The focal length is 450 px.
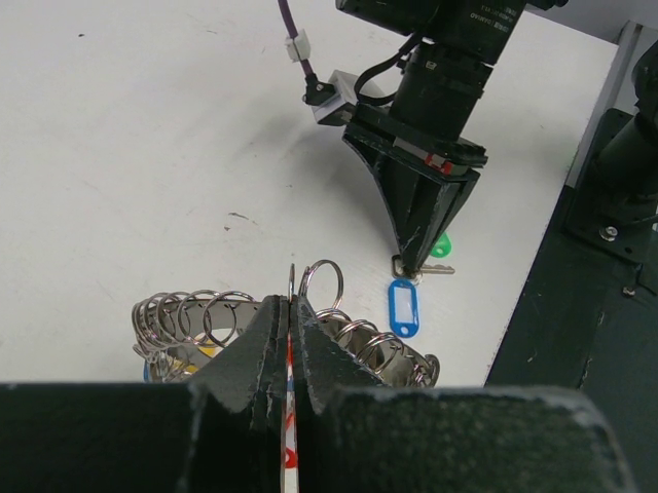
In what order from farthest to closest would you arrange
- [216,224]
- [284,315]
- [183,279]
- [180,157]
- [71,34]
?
[71,34]
[180,157]
[216,224]
[183,279]
[284,315]

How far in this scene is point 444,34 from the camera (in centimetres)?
29.7

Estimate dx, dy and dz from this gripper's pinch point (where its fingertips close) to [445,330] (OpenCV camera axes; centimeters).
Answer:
(10.1, 4.5, 20.0)

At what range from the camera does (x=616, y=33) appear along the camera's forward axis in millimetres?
647

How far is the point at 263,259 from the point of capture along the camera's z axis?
36.0 cm

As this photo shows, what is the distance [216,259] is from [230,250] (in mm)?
14

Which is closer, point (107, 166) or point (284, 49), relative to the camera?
point (107, 166)

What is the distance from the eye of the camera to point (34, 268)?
32.7 centimetres

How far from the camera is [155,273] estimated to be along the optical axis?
340mm

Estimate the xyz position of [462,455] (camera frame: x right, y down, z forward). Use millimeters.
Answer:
(9, 15, 32)

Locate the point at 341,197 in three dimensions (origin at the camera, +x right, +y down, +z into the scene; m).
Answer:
(0.011, -0.044, 0.406)

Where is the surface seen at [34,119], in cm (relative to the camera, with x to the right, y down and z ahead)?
(-28.4, -12.2, 40.7)

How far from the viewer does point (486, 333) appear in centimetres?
35.3

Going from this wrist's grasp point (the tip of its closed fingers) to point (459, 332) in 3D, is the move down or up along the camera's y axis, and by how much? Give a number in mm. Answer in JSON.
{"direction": "down", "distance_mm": 46}

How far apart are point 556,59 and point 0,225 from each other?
629mm

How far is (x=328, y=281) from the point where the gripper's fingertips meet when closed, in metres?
0.209

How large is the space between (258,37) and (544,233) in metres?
0.377

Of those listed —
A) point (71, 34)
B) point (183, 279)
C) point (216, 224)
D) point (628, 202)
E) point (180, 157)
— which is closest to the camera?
point (183, 279)

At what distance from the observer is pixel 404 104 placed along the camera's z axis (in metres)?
0.328

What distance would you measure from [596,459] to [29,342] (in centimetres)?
35.6

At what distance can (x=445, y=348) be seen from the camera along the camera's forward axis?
1.113 feet

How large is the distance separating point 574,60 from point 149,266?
1.819 ft

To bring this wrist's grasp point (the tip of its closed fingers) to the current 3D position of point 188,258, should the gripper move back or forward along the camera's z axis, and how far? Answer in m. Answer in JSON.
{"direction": "forward", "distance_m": 0.203}

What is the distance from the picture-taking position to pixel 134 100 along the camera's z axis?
439 mm

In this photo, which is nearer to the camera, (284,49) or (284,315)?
(284,315)

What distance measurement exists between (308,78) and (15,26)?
36.7cm

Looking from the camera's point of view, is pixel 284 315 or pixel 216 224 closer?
pixel 284 315
